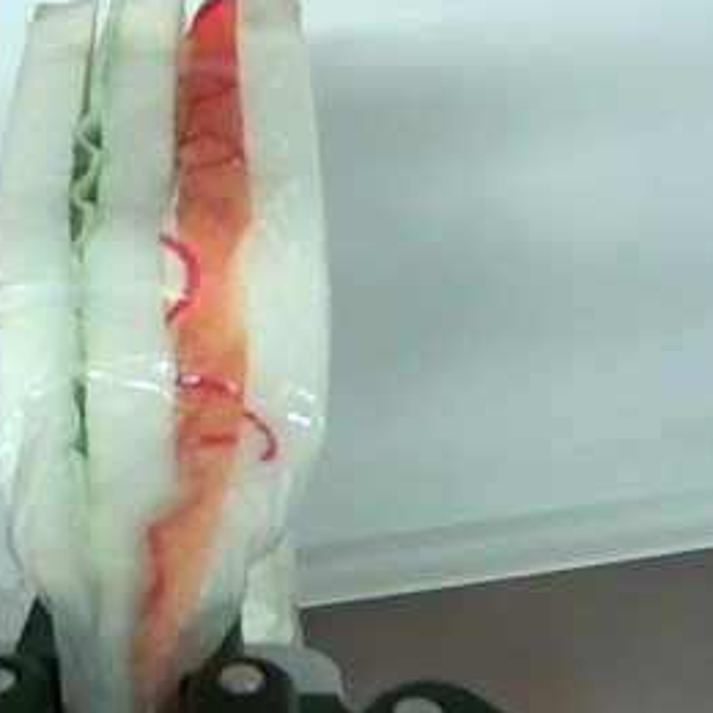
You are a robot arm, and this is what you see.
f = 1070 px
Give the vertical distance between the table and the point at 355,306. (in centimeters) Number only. 0.0
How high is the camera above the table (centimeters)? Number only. 33.9
